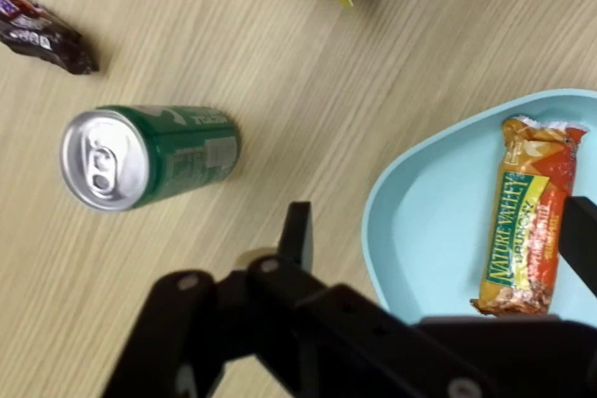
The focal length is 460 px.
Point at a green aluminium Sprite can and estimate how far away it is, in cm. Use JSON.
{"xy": [144, 152], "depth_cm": 23.2}
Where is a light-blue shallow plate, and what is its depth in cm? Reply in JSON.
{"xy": [428, 207], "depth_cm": 30.5}
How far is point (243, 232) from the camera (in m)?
0.339
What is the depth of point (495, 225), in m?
0.276
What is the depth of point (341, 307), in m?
0.090
